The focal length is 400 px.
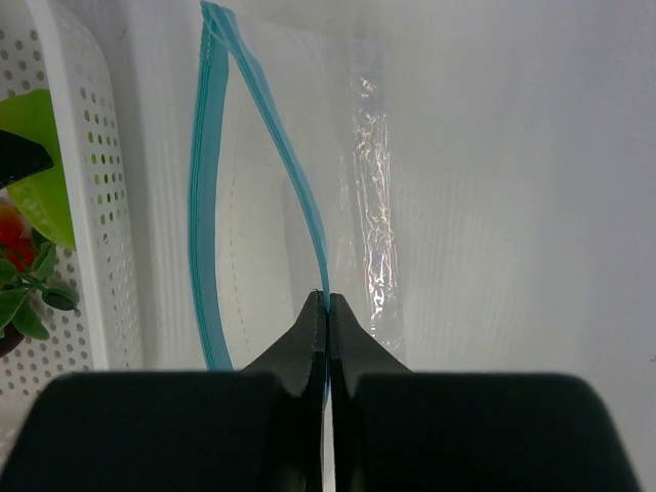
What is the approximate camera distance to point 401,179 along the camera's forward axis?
273mm

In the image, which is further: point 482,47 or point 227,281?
point 227,281

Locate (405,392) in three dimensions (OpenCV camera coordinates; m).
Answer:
(0.006, 0.012, 0.033)

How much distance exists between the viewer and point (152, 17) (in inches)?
9.90

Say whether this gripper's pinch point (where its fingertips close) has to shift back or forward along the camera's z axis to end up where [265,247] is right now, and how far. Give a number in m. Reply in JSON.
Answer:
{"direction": "forward", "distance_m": 0.139}

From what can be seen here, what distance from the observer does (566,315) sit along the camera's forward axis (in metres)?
0.30

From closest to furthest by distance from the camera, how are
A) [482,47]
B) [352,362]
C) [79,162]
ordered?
[352,362]
[79,162]
[482,47]

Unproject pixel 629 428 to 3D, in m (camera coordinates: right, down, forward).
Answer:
(0.239, 0.144, 0.319)

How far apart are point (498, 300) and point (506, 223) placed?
58mm

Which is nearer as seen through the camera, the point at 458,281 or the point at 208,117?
the point at 208,117

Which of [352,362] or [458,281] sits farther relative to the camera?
[458,281]

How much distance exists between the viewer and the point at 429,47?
25.2 cm

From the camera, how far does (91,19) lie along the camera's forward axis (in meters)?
0.25

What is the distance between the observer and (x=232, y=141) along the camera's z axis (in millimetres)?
270

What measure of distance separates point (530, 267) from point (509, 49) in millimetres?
146

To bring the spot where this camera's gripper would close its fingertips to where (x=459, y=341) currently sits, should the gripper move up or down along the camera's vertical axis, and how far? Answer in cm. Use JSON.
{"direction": "down", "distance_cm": 5.0}

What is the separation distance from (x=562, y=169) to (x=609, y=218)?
5.0 cm

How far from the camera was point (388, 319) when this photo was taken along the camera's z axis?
0.985ft

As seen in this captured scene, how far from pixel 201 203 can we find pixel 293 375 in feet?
0.75

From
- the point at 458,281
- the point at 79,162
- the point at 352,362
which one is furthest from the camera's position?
the point at 458,281

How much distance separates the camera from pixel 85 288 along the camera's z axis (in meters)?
0.21

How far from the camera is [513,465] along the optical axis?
3.0 centimetres

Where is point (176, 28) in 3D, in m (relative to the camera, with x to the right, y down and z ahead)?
(-0.099, -0.141, 0.253)

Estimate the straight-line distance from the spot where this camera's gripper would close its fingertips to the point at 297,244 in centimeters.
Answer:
14.2

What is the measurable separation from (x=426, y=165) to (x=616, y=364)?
0.704 feet

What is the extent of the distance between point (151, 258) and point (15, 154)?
10.5 cm

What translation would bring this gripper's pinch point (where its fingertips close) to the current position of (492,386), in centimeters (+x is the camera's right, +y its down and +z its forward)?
(1.5, -0.8, -11.6)
